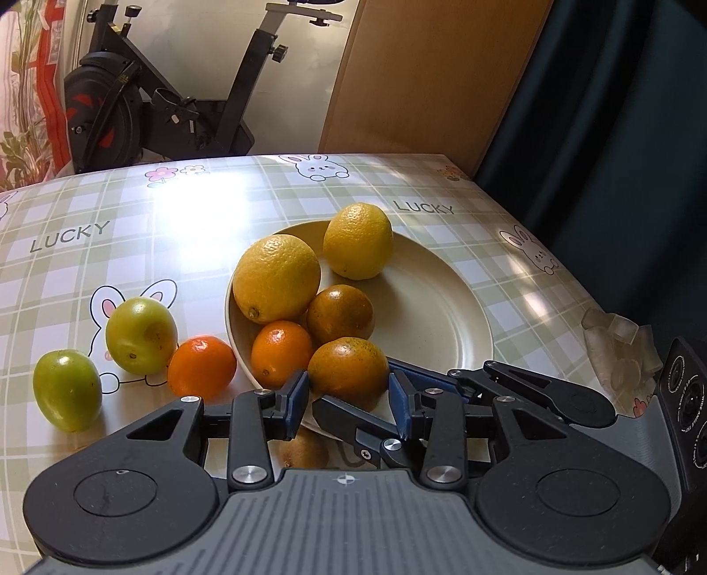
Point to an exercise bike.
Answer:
[154,105]

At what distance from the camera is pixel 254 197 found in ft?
1.067

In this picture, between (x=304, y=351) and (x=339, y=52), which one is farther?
(x=339, y=52)

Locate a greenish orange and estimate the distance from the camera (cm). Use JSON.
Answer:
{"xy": [348, 369], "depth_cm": 14.1}

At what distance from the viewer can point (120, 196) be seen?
28.0 centimetres

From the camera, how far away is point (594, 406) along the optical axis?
0.443ft

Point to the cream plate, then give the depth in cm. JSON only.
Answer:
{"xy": [442, 319], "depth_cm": 26.0}

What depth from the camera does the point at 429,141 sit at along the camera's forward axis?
0.556 meters

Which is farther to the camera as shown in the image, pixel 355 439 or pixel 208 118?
pixel 208 118

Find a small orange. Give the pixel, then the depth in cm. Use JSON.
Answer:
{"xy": [280, 354], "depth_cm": 17.6}

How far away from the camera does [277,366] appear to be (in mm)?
174

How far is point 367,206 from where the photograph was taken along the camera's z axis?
0.814 feet

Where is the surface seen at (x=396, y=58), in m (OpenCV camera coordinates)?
(0.084, -0.401, 0.440)

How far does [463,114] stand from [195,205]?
0.482 m

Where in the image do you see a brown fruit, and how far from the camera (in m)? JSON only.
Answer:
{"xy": [305, 448], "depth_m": 0.155}

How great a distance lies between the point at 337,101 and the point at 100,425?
0.574m

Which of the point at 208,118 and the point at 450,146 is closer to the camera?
the point at 450,146

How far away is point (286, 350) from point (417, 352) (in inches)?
4.09

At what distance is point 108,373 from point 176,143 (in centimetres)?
96.7

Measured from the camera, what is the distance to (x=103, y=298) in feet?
0.656

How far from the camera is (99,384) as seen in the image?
14.3 cm

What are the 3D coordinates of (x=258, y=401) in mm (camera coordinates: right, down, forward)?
(-28, 32, 99)
